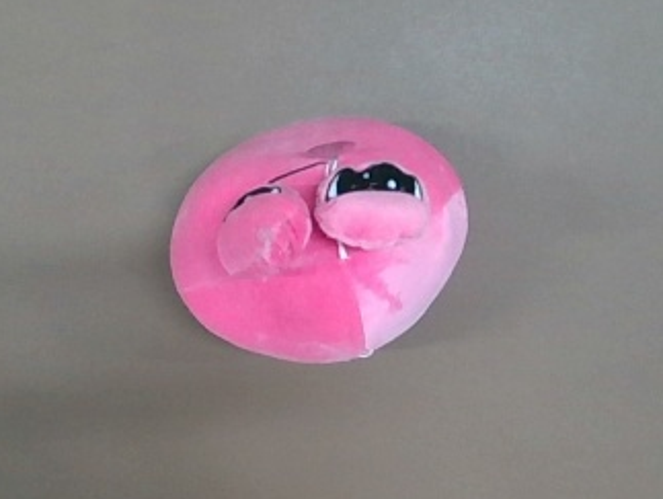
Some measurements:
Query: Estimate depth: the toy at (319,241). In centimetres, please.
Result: 41.7 cm.
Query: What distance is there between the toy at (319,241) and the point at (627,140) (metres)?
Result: 0.271 m.
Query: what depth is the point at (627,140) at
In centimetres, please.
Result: 56.8 cm.
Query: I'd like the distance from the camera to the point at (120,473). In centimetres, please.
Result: 60.3 cm.
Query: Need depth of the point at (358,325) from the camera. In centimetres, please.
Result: 45.5 cm.
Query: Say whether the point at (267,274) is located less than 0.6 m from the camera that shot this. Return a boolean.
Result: True
